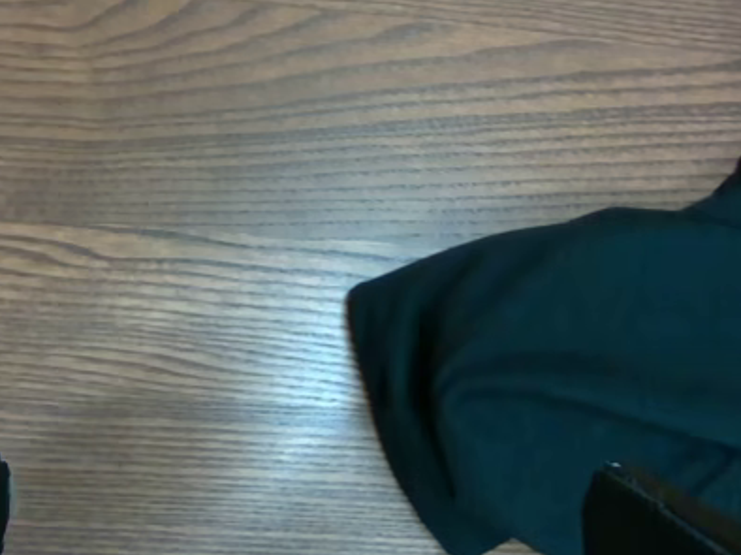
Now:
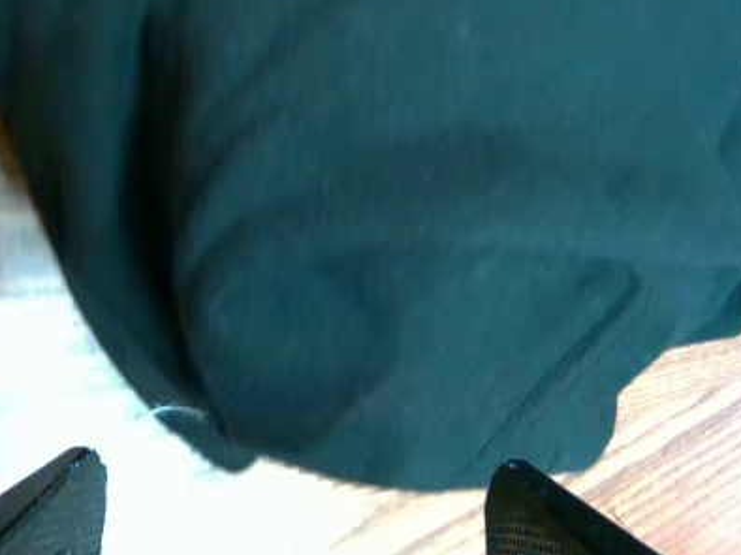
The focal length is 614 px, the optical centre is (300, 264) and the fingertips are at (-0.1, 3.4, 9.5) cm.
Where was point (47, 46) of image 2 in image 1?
[381, 325]
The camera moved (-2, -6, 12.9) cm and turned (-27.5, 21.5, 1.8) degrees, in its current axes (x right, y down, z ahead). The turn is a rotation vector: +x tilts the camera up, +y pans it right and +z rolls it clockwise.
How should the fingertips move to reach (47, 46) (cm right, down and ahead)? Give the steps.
In image 1: (381, 325)
Lens distortion: small
Corrected for the turn = (381, 325) rotated by (27.5, -21.5, -1.8) degrees = (136, 13)
Disparity in x = 136 - 47 = 89 px
Pixels from centre = 136 - 300 = -164 px
Depth = (focal length · move right - pixels from centre · move ahead) / disparity = (614 · (-2) - (-164) · 12.9) / 89 = (-1228 - (-2115.6)) / 89 = 887.6 / 89 = 10.0 cm
Right of the camera = (x - centre x) · depth / focal length = (47 - 300) · 10.0 / 614 = -4.1 cm
Down from the camera = (y - centre y) · depth / focal length = (46 - 264) · 10.0 / 614 = -3.6 cm
Offset = (right, down, depth) - fingertips = (-4.1, -3.6, 10.0) - (-0.1, 3.4, 9.5) = (-4.0, -7.0, 0.5) cm
Between the fingers? no
